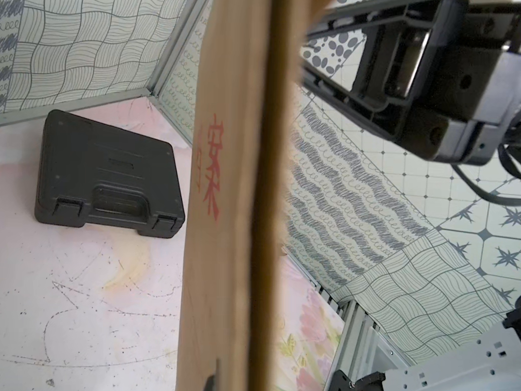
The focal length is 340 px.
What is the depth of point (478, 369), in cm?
39.6
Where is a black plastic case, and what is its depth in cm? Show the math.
Location: (111, 176)
Endpoints: (39, 165), (178, 182)
Size in the image = √((178 - 39)² + (182 - 165)²) = 140 px
True size ≈ 22.6 cm
Distance from the camera = focal length · true size / size in the image = 340 · 22.6 / 140 = 54.9 cm
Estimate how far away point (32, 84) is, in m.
0.607
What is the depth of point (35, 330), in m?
0.430
